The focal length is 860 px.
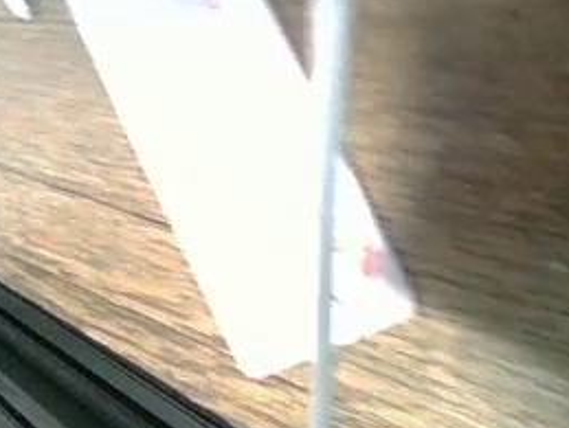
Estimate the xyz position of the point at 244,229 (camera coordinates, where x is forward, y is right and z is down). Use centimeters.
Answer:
(14.5, -0.7, 0.3)

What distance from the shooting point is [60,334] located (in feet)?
0.794

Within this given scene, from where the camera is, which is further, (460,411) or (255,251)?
(255,251)

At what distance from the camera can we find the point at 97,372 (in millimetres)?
228

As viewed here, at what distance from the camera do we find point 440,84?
0.329ft

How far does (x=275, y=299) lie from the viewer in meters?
0.144

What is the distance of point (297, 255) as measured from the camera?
134 millimetres

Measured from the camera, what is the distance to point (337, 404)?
0.138 metres

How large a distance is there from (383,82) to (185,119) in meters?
0.051

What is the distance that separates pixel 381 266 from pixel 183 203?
5.2 centimetres

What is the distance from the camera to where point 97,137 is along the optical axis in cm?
17.9

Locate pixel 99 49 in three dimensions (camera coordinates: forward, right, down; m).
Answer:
(0.167, -0.035, -0.032)

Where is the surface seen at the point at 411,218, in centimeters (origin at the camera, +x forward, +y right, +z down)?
(11.1, 1.7, 0.1)

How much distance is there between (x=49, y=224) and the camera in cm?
21.9

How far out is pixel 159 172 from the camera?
16.2 centimetres

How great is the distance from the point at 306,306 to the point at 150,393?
8.1 cm

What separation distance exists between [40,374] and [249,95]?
0.186 meters

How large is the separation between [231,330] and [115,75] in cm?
5.3
